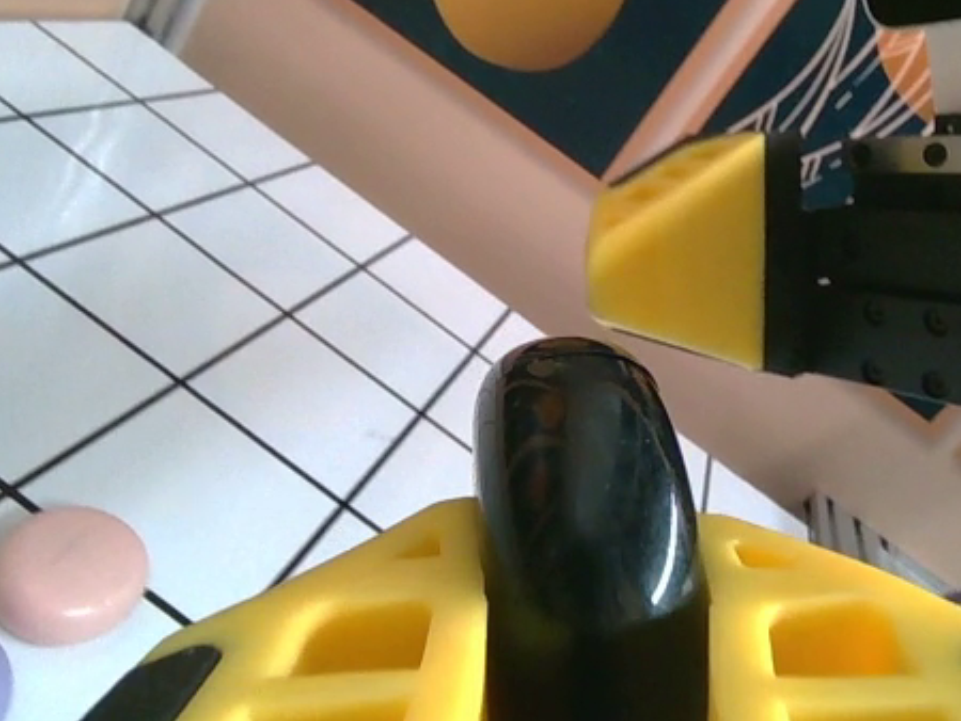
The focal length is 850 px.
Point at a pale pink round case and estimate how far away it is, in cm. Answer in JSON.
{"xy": [62, 570], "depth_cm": 28.4}
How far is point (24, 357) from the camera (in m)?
0.368
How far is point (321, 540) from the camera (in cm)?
38.5
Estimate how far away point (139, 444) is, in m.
0.367
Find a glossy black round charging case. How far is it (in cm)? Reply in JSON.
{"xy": [579, 457], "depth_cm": 7.5}
